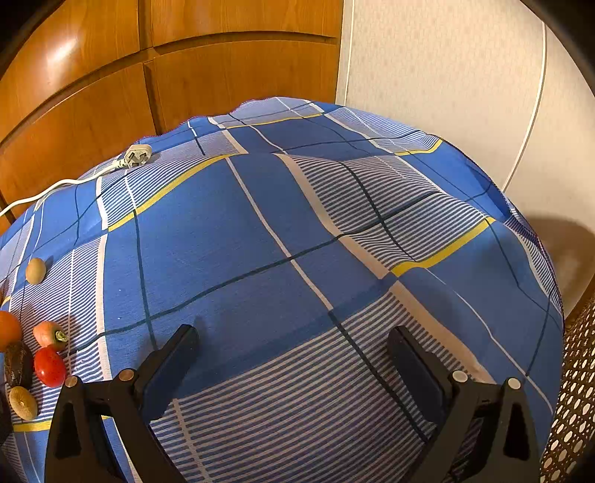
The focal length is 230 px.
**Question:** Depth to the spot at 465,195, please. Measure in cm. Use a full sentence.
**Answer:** In this image, the depth of the spot at 465,195 is roughly 21.2 cm.

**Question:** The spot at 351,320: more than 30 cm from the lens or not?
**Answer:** Nope

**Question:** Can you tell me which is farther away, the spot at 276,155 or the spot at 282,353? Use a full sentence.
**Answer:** Between the spot at 276,155 and the spot at 282,353, the greater distance from the camera belongs to the spot at 276,155.

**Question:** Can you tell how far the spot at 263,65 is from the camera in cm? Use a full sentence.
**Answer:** The distance from the camera to the spot at 263,65 is 30.8 cm.

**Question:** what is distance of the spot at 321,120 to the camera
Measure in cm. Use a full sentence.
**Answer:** Measured from the camera, the spot at 321,120 is 31.0 cm away.

